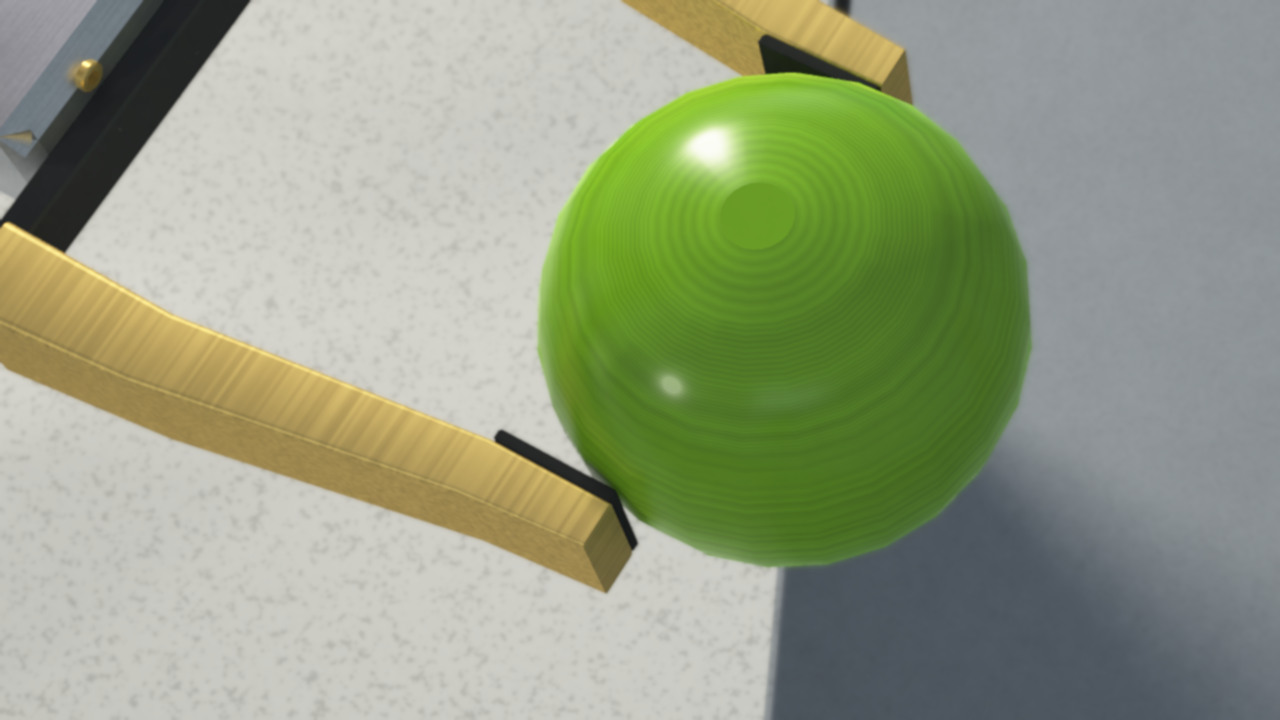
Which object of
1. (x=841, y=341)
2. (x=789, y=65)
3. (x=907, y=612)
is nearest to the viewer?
(x=841, y=341)

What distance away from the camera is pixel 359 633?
2.427ft

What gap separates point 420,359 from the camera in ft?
2.583

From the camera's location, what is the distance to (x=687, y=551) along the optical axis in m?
0.754

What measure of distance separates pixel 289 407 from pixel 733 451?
0.069m

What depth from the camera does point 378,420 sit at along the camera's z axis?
0.400 m

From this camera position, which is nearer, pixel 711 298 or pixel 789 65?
pixel 711 298

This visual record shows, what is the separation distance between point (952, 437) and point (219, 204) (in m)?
0.469

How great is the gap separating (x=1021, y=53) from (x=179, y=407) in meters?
1.316

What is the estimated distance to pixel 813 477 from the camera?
375mm

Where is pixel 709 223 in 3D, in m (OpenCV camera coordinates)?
(0.009, -0.018, 0.374)

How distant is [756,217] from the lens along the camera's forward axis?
373 mm

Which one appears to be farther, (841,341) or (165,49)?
(165,49)

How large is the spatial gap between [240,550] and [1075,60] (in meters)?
1.018

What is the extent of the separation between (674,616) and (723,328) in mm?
380

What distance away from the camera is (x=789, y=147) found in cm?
37.8

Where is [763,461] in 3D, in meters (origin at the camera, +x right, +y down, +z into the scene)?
(0.016, 0.013, 0.374)

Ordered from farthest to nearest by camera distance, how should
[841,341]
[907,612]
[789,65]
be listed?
[907,612], [789,65], [841,341]

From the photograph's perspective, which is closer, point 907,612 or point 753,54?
point 753,54

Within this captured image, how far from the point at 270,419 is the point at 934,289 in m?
0.098

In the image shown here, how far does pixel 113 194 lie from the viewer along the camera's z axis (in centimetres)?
81.8

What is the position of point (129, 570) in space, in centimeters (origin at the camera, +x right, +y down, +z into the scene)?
(-13.6, 5.6, 75.0)

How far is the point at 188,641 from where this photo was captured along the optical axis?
0.738m
